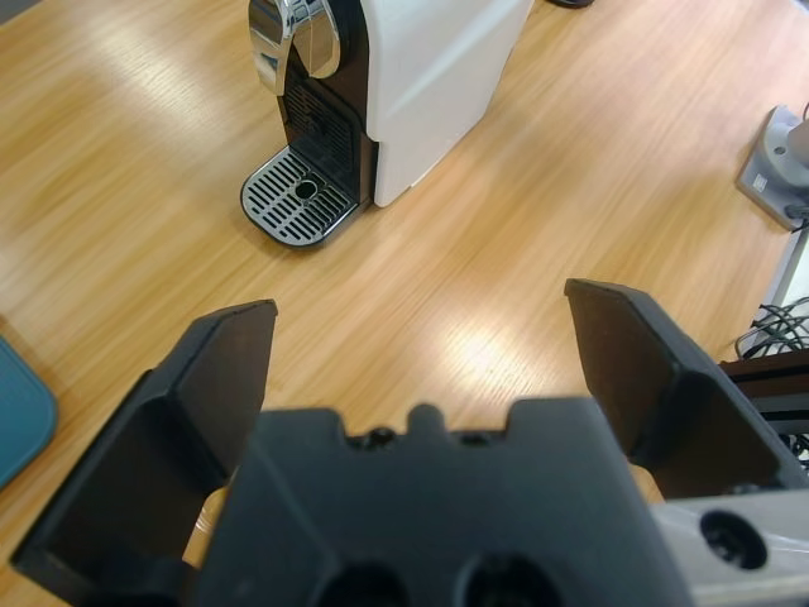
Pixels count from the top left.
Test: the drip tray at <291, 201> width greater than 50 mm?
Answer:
Yes
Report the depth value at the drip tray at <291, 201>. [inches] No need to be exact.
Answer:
Roughly 13 in
